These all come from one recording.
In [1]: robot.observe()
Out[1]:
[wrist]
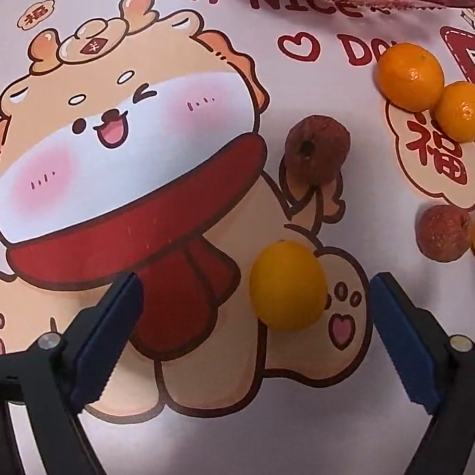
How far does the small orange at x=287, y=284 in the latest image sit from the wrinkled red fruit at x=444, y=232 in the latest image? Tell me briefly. I get 3.3 inches.
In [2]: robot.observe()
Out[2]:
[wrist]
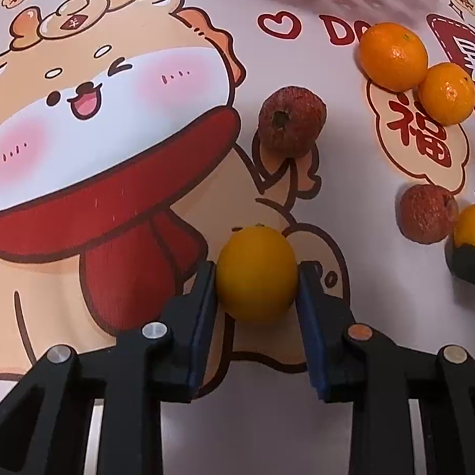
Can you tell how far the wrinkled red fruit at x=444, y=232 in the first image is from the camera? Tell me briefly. Its depth is about 5.3 inches.
